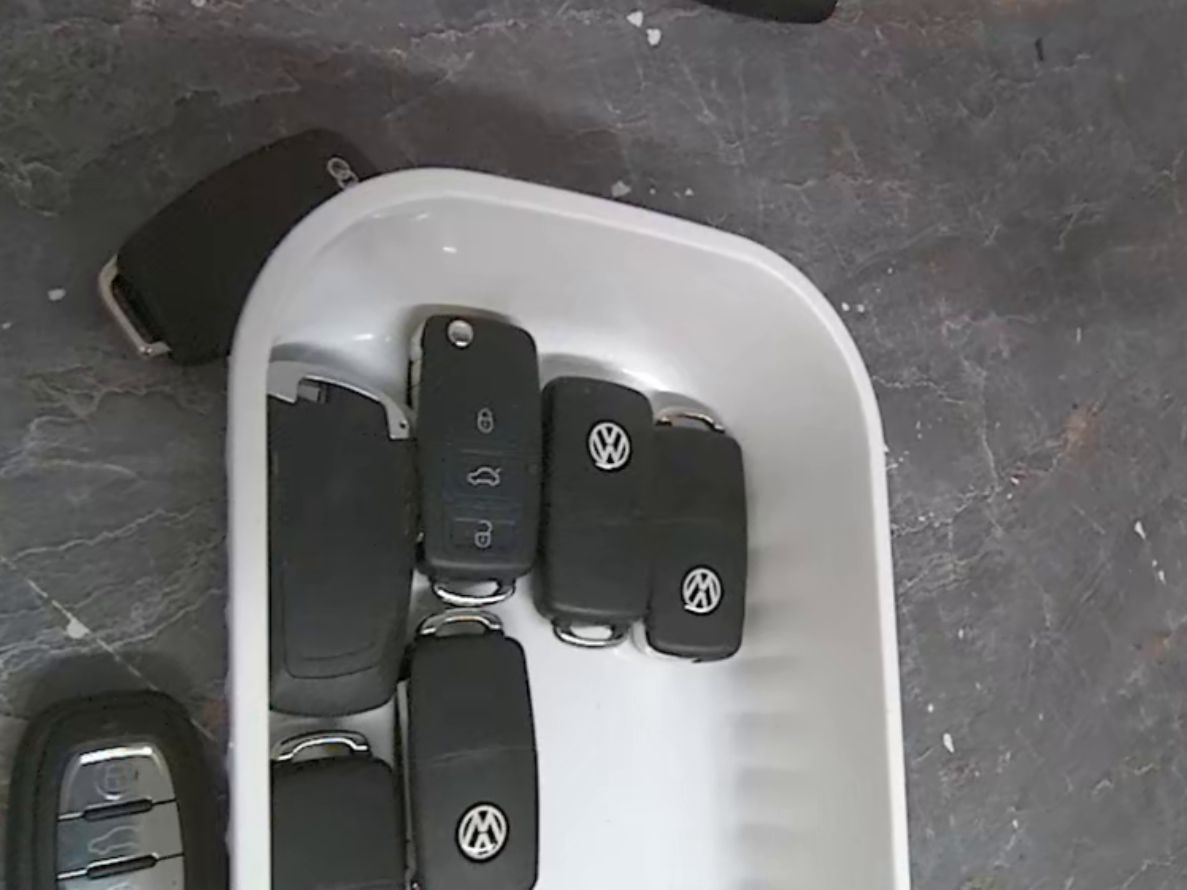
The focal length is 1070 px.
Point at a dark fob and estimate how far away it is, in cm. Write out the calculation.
Pixel: (230, 241)
Opposite edges: (137, 343), (311, 129)
Size in the image = sqrt((311 - 137)**2 + (343 - 129)**2) = 276 px
True size ~ 6.2 cm
Distance from the camera = focal length * true size / size in the image = 1070 * 6.2 / 276 = 24.0 cm
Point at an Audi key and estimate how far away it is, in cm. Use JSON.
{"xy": [122, 886], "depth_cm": 22.1}
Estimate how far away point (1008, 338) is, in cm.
43.3
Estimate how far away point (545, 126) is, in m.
0.31
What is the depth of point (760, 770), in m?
0.32
